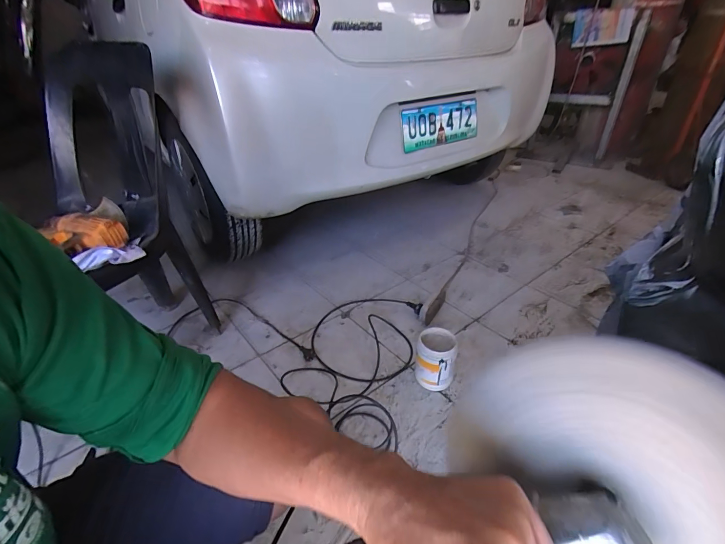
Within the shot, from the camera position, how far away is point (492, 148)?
57.90 inches

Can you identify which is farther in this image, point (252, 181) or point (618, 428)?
point (252, 181)

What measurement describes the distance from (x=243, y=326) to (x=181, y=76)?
0.724 metres

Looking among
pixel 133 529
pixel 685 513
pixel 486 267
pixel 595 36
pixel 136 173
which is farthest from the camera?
pixel 595 36

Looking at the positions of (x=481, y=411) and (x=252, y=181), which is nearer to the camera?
(x=481, y=411)

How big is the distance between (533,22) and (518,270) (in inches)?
40.10

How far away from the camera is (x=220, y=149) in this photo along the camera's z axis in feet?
3.515

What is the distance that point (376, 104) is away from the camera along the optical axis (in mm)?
1087

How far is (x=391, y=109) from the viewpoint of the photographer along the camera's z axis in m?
1.139

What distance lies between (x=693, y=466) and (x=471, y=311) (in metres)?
0.956

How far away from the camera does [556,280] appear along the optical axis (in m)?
1.346

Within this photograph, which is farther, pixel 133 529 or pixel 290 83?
pixel 290 83

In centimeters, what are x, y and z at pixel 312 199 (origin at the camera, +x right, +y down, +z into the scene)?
(-15.9, -23.1, 118.3)

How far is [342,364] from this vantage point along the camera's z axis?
1.015m

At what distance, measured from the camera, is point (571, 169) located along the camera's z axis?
2.249 metres

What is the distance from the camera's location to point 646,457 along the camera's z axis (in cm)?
26.9

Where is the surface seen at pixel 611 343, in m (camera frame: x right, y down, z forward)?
(0.196, 0.056, 0.291)

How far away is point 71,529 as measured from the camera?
1.340 feet

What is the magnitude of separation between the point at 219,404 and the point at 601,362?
32.3 cm

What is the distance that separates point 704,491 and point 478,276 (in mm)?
1154

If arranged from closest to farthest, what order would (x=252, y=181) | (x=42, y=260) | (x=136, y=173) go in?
1. (x=42, y=260)
2. (x=136, y=173)
3. (x=252, y=181)

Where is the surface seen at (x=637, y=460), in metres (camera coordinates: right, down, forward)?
(0.201, 0.138, 0.271)
